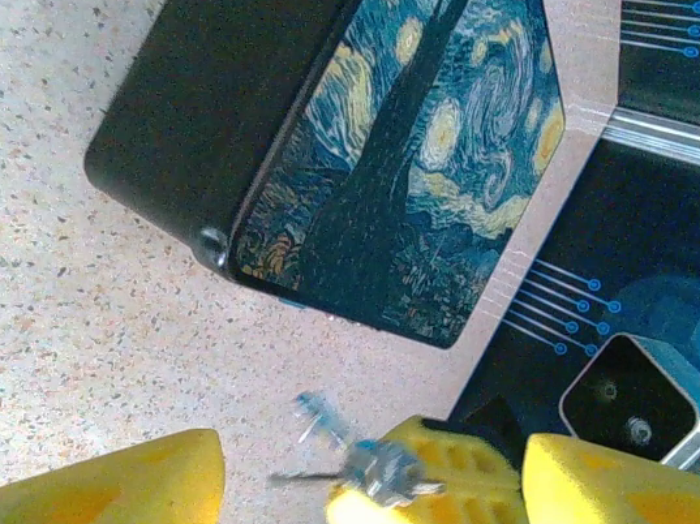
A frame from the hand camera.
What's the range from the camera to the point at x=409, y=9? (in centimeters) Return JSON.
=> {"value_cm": 16.9}
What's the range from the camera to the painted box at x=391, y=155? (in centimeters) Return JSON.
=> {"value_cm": 19.6}
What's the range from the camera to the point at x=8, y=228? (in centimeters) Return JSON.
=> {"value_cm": 18.2}
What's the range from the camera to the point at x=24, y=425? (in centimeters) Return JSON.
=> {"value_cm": 21.7}
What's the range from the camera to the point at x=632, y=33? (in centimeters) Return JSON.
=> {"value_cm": 64.1}
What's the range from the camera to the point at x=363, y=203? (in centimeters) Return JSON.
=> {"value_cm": 19.3}
